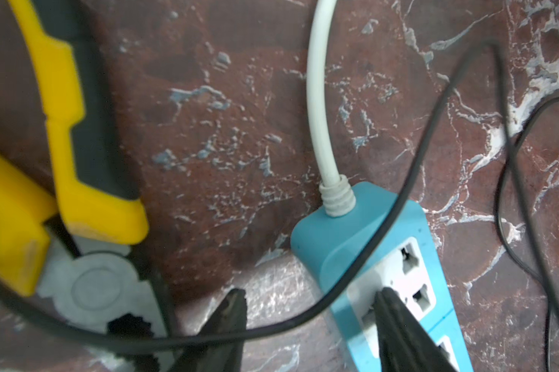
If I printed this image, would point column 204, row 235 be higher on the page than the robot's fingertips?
yes
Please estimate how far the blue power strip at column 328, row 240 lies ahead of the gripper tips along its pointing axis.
9 mm
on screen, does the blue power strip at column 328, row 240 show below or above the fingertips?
above
